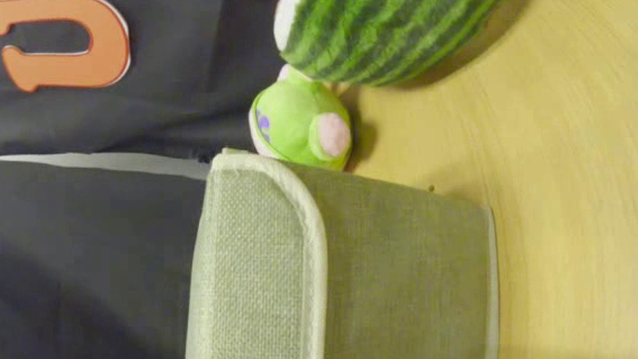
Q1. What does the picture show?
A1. A sideways view of a green fabric box, a small green and pink toy and a watermelon-patterned object on a light wood-look surface, with dark fabric bearing an orange letter behind them.

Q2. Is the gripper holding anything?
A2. No gripper is visible in the photo, and nothing appears to be held.

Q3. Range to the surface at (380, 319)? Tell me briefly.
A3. About 5.5 inches from the camera.

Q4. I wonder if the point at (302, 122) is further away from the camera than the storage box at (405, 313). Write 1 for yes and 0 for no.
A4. 1

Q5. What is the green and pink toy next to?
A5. It is between the green fabric box and the watermelon-patterned object, next to both.

